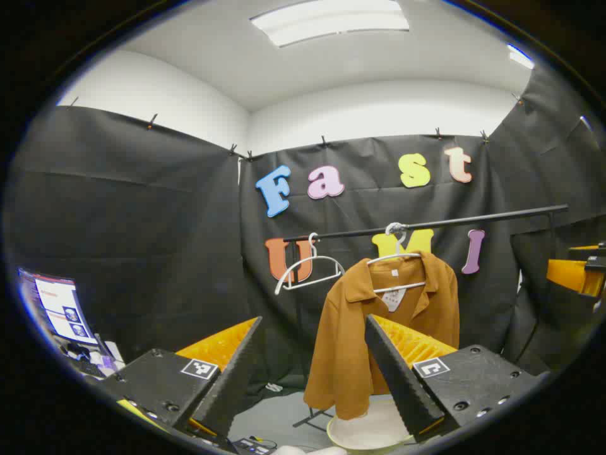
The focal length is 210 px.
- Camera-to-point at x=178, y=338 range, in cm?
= 70.6
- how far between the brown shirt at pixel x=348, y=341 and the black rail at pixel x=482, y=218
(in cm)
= 47.3
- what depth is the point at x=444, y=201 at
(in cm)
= 93.4
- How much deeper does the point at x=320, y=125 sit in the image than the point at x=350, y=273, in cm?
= 129.1
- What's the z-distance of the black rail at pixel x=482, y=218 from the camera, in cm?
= 33.9
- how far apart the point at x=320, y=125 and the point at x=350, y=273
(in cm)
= 181.5
